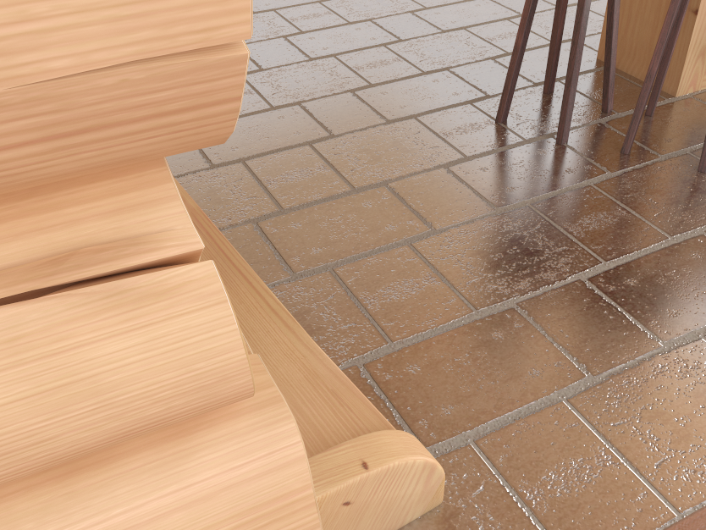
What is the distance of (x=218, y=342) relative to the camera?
0.72m

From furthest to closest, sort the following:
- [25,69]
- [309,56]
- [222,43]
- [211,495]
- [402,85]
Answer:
[309,56] → [402,85] → [211,495] → [222,43] → [25,69]

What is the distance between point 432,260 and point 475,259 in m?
0.14

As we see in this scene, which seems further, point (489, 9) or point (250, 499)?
point (489, 9)

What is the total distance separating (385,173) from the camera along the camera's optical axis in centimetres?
298

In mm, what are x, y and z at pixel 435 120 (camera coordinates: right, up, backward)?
(367, 642, -3339)

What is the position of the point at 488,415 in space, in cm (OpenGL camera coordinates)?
(36, -40, -198)

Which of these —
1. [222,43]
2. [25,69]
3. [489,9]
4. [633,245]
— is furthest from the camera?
[489,9]

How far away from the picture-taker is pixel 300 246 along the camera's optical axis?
2.59 m

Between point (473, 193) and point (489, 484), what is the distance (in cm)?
133

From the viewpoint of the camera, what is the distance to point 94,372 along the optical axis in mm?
680

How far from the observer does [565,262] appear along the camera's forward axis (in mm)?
2497

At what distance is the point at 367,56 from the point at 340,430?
2687mm

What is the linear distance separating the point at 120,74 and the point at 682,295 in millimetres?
2203

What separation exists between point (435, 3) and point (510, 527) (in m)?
3.62

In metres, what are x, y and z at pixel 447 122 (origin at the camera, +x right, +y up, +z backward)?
(0.42, 0.63, -3.32)

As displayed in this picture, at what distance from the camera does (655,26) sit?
348 cm

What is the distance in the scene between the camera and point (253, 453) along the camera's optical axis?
0.84 meters

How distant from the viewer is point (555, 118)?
3.34 metres

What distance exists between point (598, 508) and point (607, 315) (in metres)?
0.71

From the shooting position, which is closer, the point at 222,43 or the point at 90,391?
the point at 222,43

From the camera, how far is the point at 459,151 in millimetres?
3110
